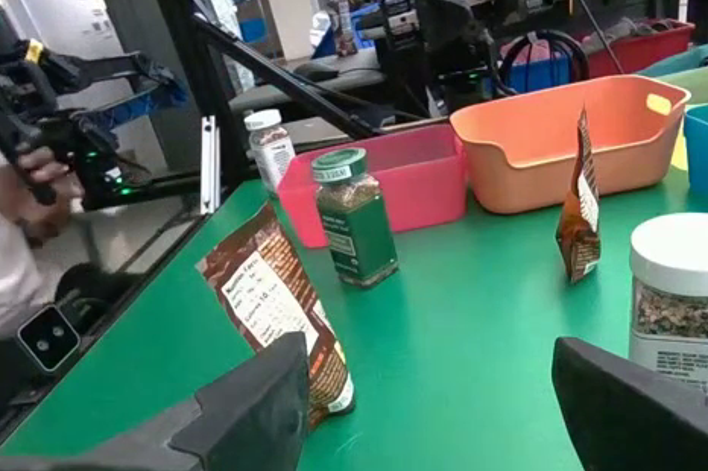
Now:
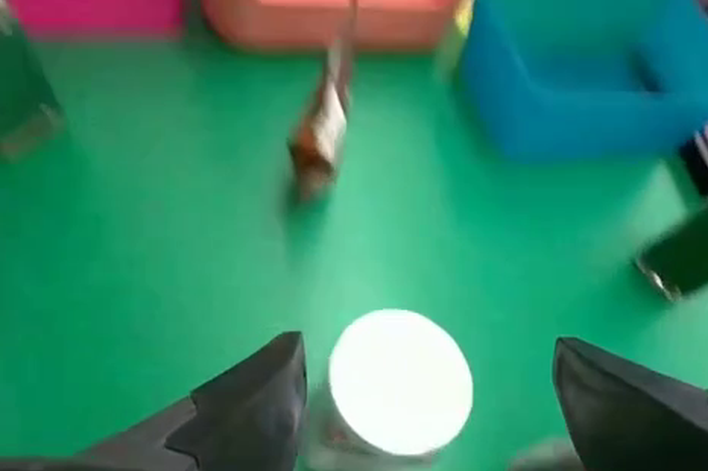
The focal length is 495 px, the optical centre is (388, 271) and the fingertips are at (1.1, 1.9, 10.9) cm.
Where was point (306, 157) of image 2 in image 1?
[571, 235]
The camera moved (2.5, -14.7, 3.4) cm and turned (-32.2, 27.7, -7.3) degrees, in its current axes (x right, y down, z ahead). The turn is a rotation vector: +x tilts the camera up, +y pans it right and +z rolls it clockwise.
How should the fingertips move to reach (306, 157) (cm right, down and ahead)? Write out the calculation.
Match in image 1: (571, 235)
Lens distortion: small
Corrected for the turn = (571, 235) rotated by (32.2, -27.7, 7.3) degrees = (353, -71)
Parallax in y = -71 - 157 = -228 px
Pixels from centre = -71 - 271 = -342 px
Depth = (focal length · move down - pixels from centre · move ahead) / parallax = (495 · (-14.7) - (-342) · 3.4) / (-228) = (-7276.5 - (-1162.8)) / (-228) = -6113.7 / (-228) = 26.8 cm
Right of the camera = (x - centre x) · depth / focal length = (306 - 388) · 26.8 / 495 = -4.4 cm
Down from the camera = (y - centre y) · depth / focal length = (157 - 271) · 26.8 / 495 = -6.2 cm
From the fingertips = (right, down, depth) - fingertips = (-4.4, -6.2, 26.8) - (1.1, 1.9, 10.9) = (-5.5, -8.1, 15.9) cm
If I closed now, would that point be between the fingertips? no
